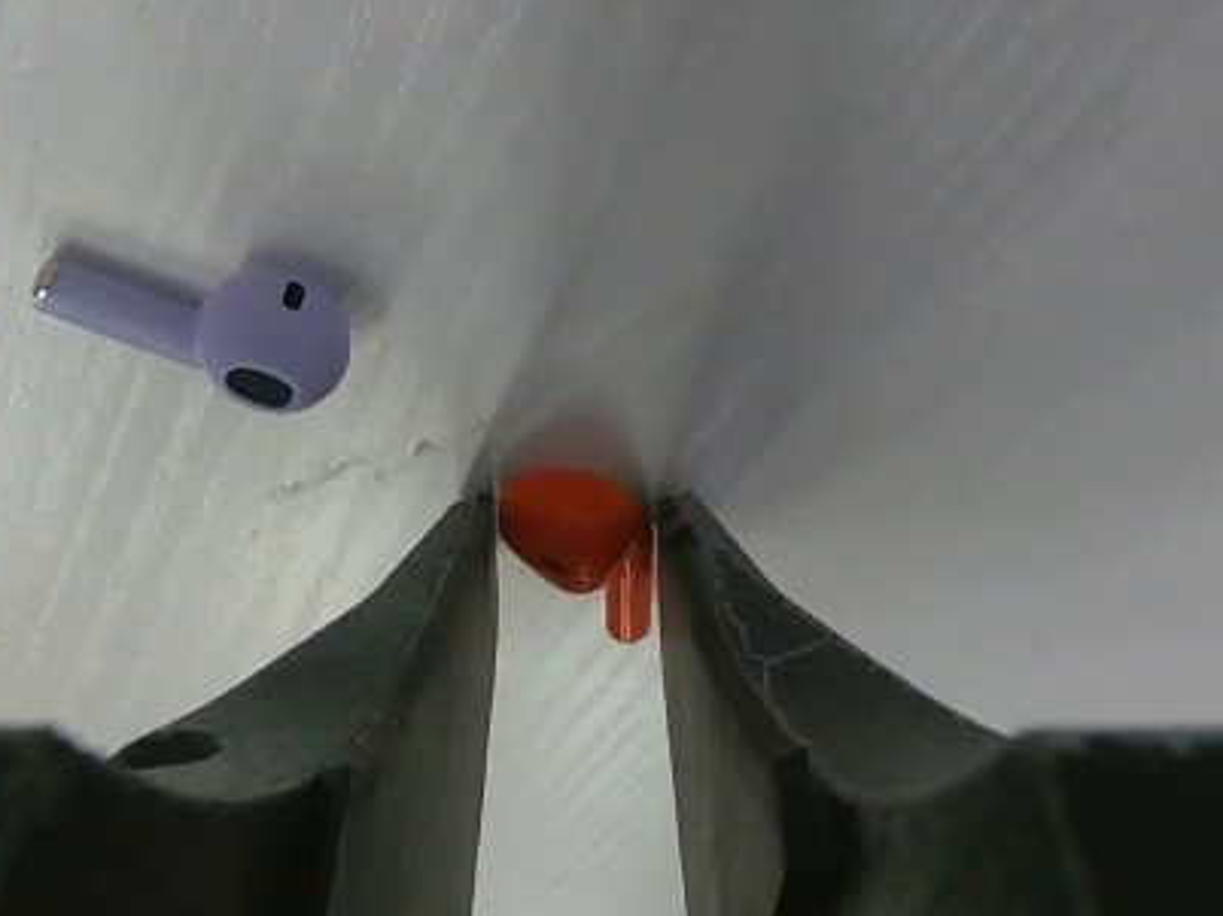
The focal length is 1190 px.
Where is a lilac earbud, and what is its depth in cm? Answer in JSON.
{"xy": [266, 336], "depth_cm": 11.6}
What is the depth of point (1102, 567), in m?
0.16
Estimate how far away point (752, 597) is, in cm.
10.7
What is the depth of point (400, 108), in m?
0.11
